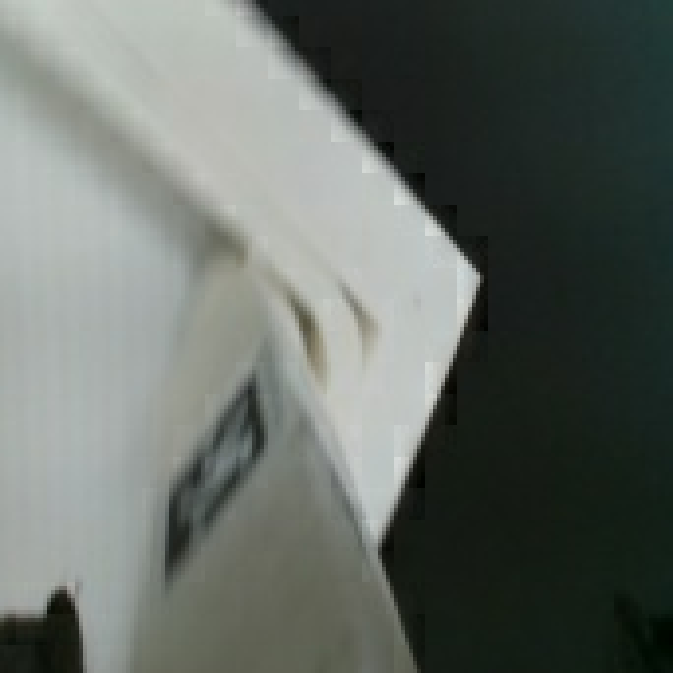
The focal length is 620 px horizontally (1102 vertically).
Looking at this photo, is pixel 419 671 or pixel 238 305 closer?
pixel 238 305

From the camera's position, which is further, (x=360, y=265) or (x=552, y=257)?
(x=552, y=257)

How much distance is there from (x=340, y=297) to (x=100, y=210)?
67 mm

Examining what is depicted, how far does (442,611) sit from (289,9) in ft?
0.397

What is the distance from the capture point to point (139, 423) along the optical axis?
0.177 metres

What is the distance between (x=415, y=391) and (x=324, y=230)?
0.036 m

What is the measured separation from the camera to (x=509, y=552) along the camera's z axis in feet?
0.702

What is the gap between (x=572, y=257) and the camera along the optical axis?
20.1 cm

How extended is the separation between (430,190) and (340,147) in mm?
43

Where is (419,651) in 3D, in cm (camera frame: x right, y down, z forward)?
(2.8, 6.0, 21.2)

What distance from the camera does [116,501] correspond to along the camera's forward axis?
179 millimetres

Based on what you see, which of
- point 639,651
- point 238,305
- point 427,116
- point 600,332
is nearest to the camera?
point 639,651

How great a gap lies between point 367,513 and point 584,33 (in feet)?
0.341

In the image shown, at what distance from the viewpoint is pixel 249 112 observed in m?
0.147

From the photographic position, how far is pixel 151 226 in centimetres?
16.9

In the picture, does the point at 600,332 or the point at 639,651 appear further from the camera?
the point at 600,332

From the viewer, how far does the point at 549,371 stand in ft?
0.675

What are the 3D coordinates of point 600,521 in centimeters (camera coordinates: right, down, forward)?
(9.0, 3.6, 21.9)

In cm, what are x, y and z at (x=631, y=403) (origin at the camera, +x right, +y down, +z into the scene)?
(9.9, 1.3, 21.4)

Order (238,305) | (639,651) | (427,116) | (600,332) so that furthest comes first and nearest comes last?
(600,332) → (427,116) → (238,305) → (639,651)

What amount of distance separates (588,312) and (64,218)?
0.525 feet

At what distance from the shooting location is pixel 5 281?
0.163 m

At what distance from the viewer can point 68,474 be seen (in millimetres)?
175
